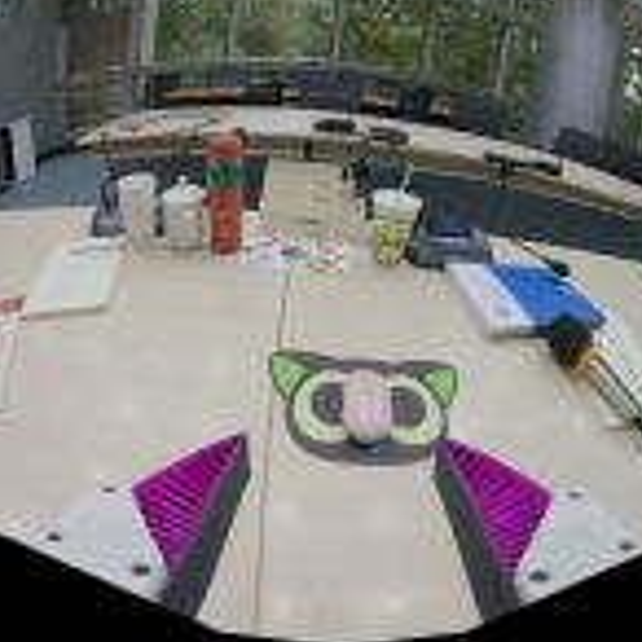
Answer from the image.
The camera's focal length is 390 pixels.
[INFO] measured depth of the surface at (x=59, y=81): 352.3 cm
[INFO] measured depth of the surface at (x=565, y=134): 282.6 cm
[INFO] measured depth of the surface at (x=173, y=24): 369.6 cm
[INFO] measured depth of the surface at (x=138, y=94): 404.6 cm
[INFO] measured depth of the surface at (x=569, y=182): 169.7 cm
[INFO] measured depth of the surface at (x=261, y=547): 31.6 cm
